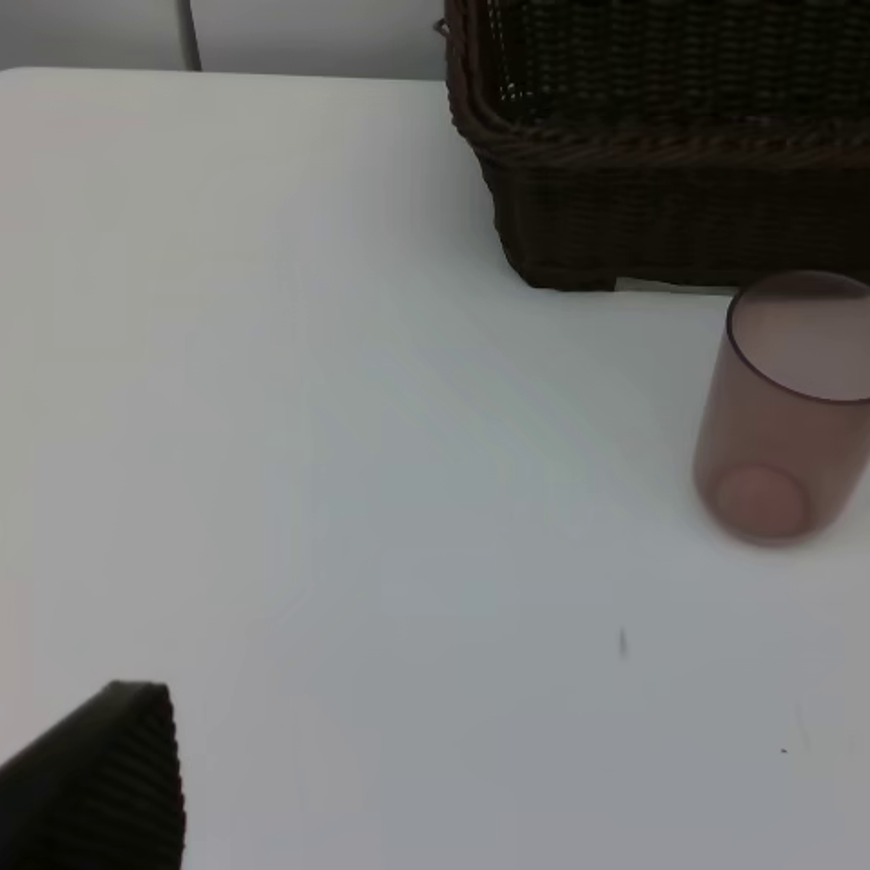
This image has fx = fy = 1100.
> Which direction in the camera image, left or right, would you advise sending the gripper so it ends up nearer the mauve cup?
right
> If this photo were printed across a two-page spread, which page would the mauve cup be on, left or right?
right
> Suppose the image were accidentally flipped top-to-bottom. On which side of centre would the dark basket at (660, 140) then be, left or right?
right
